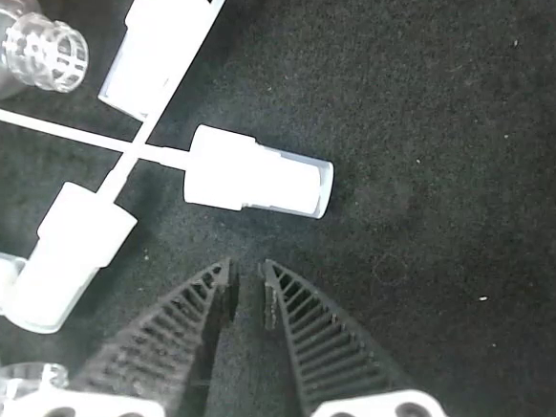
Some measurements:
Estimate the camera's range to the cloth at (451, 123). (Unit: millimetres) Return JSON.

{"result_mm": 138}

How far off is the spot at pixel (551, 170) from whoever took this picture, in millimetres? Return JSON.

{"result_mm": 136}

Which would the camera see as farther away: the spot at pixel (215, 47) or the spot at pixel (349, 414)? Return JSON.

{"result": "spot at pixel (215, 47)"}

What is the true 3D distance from the cloth at (451, 123) to the spot at pixel (349, 414), in millimetres? Return JSON.

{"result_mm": 97}

Give me the range from the camera to the spot at pixel (513, 202). (Unit: millimetres) Return JSON.

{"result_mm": 136}

In this picture, how far from the camera is the spot at pixel (500, 160), in millimetres? Return JSON.

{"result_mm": 136}

